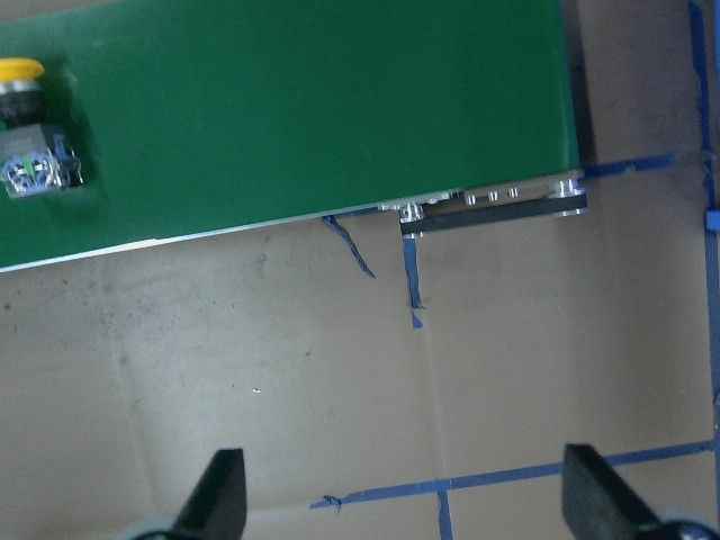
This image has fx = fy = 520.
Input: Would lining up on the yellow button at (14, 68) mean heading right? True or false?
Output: false
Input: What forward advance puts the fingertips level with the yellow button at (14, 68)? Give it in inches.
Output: 6.8 inches
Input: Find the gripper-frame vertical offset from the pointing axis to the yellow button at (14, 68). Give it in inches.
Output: up by 6.4 inches
